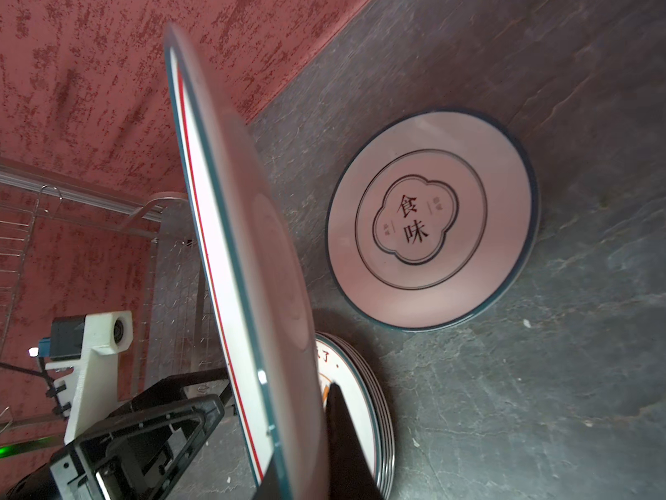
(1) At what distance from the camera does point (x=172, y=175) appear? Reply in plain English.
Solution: About 74.1 centimetres.
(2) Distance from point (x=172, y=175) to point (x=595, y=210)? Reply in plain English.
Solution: They're about 83.6 centimetres apart.
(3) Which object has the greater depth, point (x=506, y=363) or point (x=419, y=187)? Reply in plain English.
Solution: It's point (x=419, y=187).
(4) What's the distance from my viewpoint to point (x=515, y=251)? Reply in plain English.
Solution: Point (x=515, y=251) sits about 21.3 centimetres away.
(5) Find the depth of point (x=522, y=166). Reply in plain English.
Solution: Somewhere near 21.6 centimetres.
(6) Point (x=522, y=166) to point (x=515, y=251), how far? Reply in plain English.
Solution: They're about 5.9 centimetres apart.
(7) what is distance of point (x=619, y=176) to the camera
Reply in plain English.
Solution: I'd estimate 21.3 centimetres.
